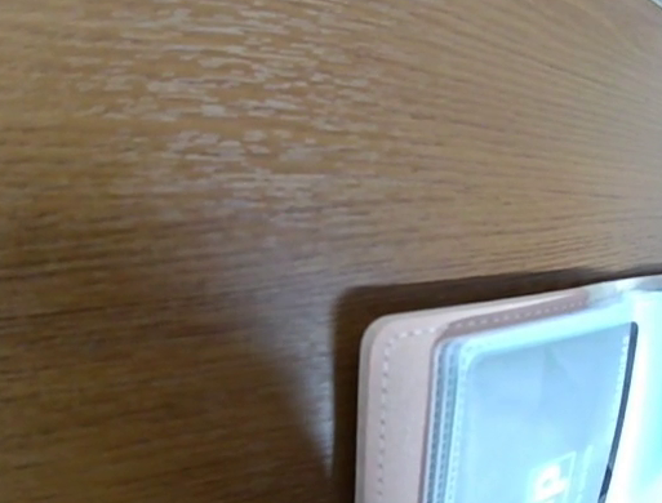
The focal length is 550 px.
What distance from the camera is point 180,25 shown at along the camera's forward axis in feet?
0.239

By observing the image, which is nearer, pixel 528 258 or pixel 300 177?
pixel 300 177

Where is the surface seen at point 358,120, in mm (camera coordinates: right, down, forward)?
(4, -21, 86)

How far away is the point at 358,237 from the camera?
0.088 m

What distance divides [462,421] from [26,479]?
0.249ft

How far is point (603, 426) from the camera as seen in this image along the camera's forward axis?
118 millimetres

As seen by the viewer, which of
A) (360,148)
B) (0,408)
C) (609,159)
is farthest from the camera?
(609,159)

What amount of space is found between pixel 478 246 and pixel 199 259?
0.051 metres

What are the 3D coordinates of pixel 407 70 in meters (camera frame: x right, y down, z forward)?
(0.013, -0.031, 0.090)

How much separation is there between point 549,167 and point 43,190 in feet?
0.308

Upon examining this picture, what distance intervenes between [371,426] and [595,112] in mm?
86

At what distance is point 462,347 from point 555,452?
43 millimetres

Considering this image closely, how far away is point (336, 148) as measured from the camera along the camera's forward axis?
85 mm

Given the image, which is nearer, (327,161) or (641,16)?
(327,161)

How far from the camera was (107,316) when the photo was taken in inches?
2.83

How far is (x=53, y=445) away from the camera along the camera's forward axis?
6.9 cm

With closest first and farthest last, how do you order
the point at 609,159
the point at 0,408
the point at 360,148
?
1. the point at 0,408
2. the point at 360,148
3. the point at 609,159

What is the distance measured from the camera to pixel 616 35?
0.378 feet

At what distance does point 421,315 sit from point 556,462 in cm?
5.6

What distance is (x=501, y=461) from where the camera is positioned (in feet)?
0.332

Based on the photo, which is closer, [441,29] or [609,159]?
[441,29]

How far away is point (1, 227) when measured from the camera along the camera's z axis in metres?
0.064

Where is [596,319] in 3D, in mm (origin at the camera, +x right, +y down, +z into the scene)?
(60, 14, 111)
